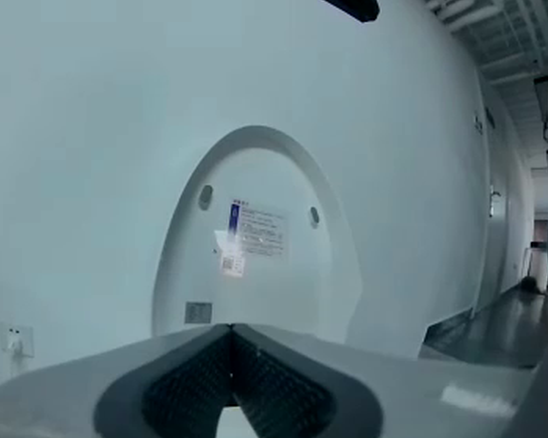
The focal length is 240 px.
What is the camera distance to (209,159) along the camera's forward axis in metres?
0.431

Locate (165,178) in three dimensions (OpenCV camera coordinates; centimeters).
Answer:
(-21.8, -8.3, 44.1)

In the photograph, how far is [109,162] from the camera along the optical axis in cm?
38.1

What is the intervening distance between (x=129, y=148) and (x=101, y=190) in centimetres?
10.3

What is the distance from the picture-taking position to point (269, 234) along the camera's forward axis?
494 mm

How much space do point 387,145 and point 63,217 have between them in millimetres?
960

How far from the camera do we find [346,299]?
1.680ft

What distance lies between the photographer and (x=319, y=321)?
0.520 m

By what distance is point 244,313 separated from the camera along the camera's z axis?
1.439 ft

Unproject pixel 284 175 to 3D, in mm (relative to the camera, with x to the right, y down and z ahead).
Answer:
(27, -100, 538)

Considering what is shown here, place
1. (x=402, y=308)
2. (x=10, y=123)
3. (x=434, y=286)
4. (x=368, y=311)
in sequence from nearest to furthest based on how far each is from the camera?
1. (x=10, y=123)
2. (x=368, y=311)
3. (x=402, y=308)
4. (x=434, y=286)

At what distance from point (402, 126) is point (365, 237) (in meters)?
0.486

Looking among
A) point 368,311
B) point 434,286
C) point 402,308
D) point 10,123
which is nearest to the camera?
point 10,123

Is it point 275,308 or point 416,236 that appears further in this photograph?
point 416,236

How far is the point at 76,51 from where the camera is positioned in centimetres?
32.1

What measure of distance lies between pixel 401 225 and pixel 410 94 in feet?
1.858

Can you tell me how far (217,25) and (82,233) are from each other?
59.1 centimetres

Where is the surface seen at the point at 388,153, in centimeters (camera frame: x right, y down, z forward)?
(41.0, -22.5, 80.9)

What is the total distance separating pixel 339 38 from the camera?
2.299ft

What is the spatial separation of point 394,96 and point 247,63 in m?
0.640

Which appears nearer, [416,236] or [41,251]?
[41,251]

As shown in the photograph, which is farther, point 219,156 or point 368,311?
point 368,311

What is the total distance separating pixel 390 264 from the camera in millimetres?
827
